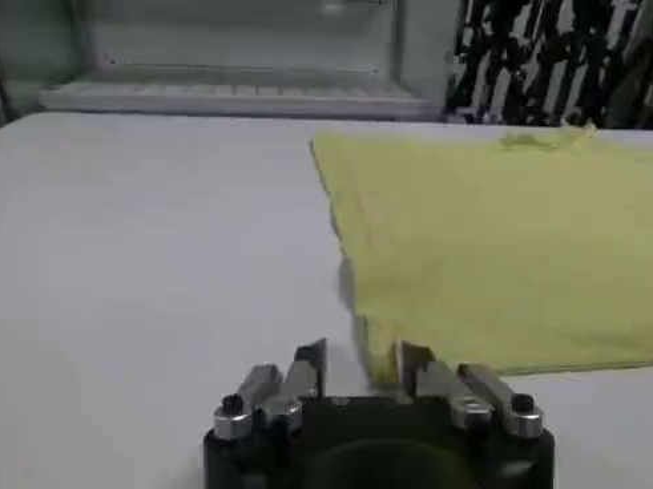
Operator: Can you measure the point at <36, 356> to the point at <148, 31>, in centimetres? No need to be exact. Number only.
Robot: 131
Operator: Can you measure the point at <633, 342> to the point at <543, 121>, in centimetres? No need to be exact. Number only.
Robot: 124
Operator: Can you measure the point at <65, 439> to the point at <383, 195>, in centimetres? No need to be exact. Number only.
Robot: 31
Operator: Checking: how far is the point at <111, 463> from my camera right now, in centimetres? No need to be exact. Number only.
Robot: 17
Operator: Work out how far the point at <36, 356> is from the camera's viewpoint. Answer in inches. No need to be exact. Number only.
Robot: 9
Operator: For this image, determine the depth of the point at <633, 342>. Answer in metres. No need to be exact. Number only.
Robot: 0.24
